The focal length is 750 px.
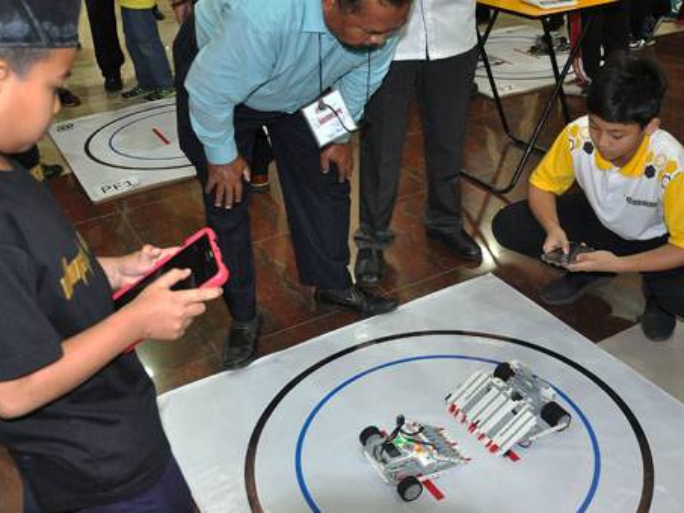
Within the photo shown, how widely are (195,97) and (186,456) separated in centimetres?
88

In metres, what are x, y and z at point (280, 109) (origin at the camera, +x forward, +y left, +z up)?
(1.94, 0.16, 0.38)

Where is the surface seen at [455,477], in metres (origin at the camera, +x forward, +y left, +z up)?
(1.77, -0.27, -0.53)

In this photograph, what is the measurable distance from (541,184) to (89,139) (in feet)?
7.80

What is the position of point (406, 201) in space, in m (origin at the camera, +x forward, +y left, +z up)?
(3.12, -0.27, 0.23)

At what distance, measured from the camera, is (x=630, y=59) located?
201 cm

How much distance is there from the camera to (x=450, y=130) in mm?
2529

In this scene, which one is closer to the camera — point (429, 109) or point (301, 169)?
point (301, 169)

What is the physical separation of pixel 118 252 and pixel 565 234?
1618 mm

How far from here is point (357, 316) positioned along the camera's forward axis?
7.85ft

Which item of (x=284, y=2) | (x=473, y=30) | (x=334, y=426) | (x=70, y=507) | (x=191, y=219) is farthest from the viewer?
(x=191, y=219)

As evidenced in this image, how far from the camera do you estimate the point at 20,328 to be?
2.88ft

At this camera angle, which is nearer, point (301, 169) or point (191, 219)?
point (301, 169)

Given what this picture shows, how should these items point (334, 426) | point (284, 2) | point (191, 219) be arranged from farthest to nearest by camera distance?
1. point (191, 219)
2. point (334, 426)
3. point (284, 2)

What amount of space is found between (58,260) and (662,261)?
1711mm

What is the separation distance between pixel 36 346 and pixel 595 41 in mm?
3833

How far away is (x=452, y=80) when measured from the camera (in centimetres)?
244

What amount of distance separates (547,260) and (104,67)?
3.19m

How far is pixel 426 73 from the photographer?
95.4 inches

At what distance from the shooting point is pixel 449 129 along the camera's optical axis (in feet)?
8.29

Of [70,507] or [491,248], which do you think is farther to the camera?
[491,248]

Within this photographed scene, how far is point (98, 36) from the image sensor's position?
427 centimetres

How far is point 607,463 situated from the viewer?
5.86ft
